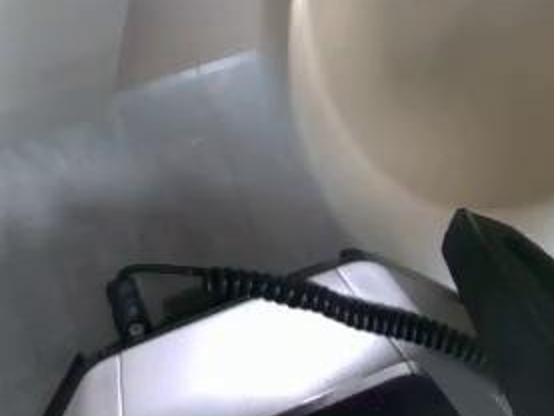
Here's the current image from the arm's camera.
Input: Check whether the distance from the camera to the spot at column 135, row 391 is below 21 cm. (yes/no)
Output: No.
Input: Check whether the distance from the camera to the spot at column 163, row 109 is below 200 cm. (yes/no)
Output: Yes.
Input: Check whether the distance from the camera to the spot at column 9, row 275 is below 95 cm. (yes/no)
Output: Yes.
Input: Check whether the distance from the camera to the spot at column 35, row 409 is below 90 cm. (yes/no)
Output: Yes.
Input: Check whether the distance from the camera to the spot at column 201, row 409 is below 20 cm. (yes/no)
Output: No.
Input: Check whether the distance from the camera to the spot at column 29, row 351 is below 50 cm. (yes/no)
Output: No.
